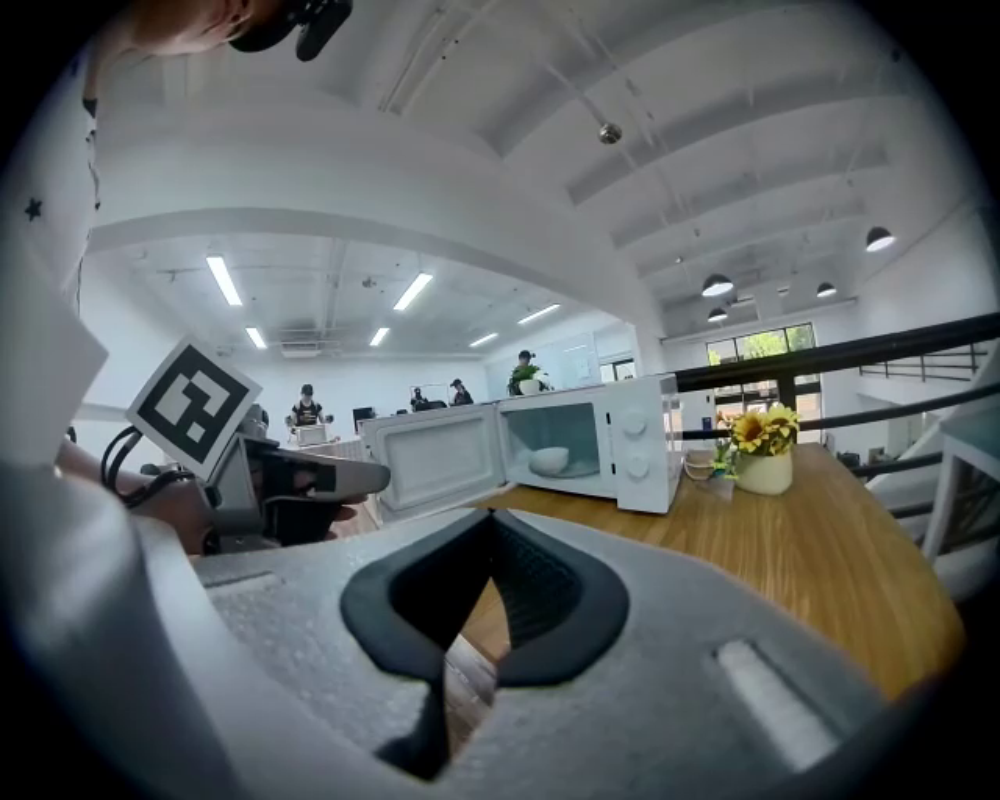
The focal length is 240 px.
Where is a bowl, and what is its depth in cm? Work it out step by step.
Location: (552, 461)
Opposite edges: (528, 461), (567, 461)
Size in pixels = 567 - 528 = 39 px
Actual size ~ 10.2 cm
Depth = focal length * actual size / size in pixels = 240 * 10.2 / 39 = 62.8 cm
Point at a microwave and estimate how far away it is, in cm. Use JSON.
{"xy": [625, 438], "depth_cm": 39.4}
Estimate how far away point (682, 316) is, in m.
4.805
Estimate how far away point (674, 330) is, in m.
4.922
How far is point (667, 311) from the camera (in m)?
5.012
